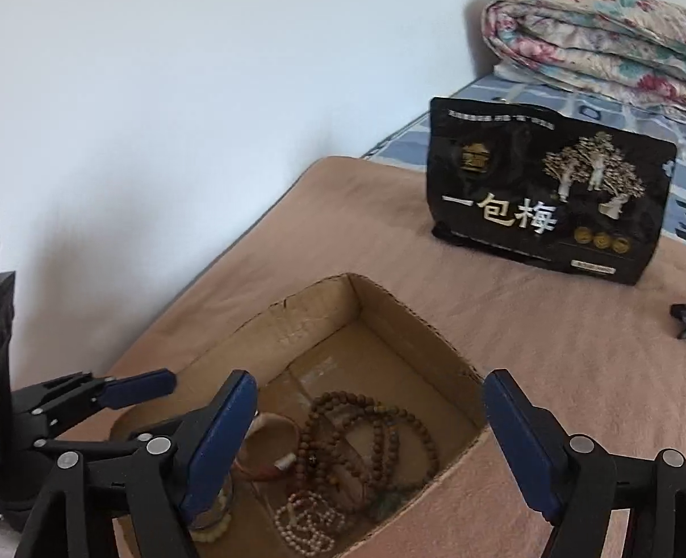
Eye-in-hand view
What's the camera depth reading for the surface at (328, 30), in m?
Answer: 0.442
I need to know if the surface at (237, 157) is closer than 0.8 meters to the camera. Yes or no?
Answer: Yes
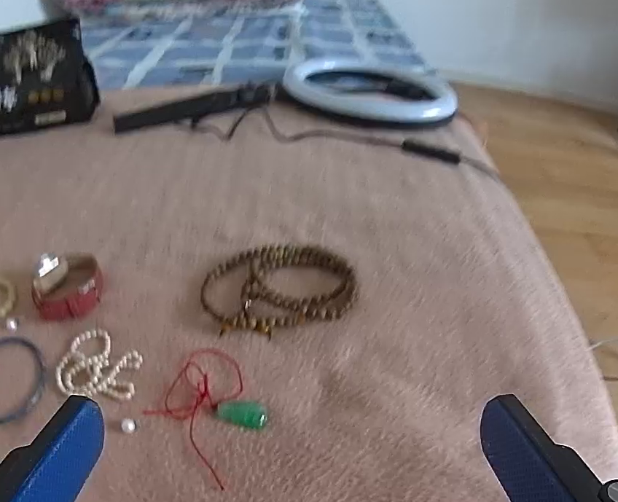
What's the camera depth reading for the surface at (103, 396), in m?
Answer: 0.251
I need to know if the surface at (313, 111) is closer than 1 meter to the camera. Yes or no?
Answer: Yes
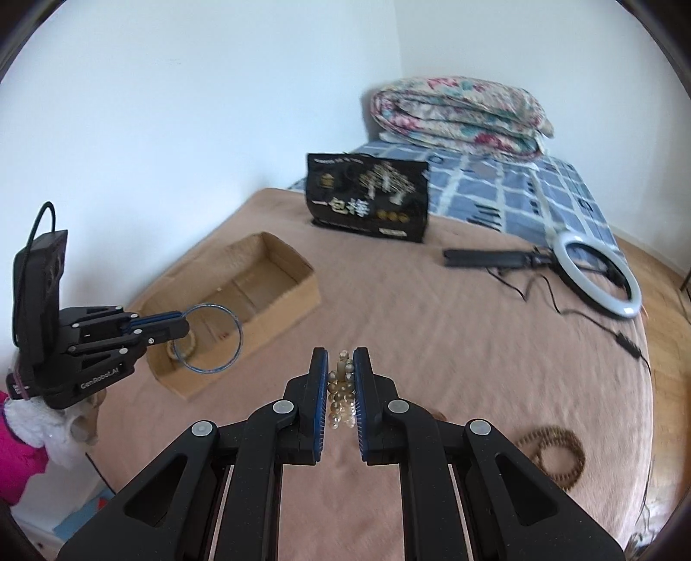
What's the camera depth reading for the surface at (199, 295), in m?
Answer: 0.408
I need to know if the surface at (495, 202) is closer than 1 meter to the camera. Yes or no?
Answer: Yes
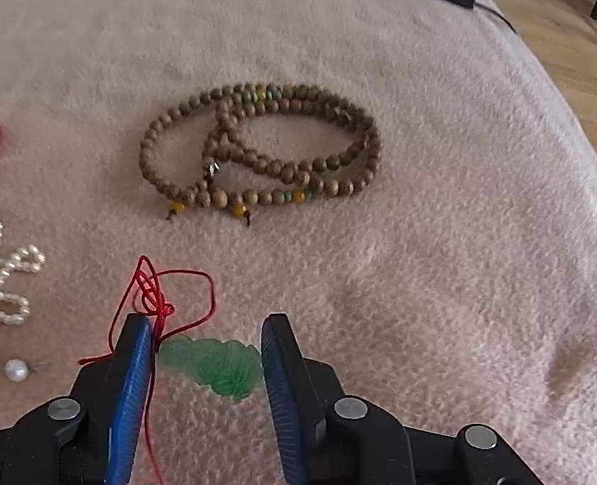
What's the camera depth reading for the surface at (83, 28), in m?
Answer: 0.252
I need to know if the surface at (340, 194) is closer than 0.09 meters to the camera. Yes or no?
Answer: No
